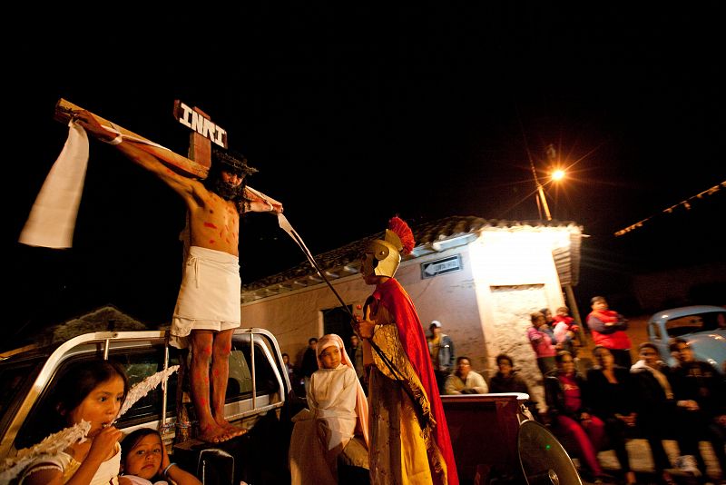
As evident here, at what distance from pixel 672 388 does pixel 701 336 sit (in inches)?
143

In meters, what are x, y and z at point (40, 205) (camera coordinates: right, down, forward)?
(-1.98, -0.23, 2.04)

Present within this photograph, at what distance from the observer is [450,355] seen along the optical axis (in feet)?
22.7

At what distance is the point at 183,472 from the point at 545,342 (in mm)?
6691

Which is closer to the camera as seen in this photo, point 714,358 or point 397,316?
point 397,316

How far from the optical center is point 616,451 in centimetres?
459

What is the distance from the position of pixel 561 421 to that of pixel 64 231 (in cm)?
623

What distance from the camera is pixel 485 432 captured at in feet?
10.8

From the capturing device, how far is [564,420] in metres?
4.90

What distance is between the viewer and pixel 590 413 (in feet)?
16.1

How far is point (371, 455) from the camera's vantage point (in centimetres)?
258

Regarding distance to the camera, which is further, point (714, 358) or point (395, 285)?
point (714, 358)

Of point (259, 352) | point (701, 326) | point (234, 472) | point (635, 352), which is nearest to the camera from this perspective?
point (234, 472)

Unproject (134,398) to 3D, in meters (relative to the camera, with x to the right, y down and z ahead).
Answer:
(-1.60, 1.09, 2.32)

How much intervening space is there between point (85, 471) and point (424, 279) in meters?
7.67

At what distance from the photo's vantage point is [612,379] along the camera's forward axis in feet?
16.4

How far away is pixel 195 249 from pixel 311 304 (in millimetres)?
8824

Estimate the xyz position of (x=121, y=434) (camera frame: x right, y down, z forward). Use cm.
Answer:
(-129, 102, 177)

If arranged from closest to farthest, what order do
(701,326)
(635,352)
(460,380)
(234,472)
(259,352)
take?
(234,472) → (259,352) → (460,380) → (701,326) → (635,352)

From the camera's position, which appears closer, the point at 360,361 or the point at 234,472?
the point at 234,472

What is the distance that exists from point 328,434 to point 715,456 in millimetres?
5189

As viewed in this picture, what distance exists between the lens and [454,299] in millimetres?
8000

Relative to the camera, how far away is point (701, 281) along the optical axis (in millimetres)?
17109
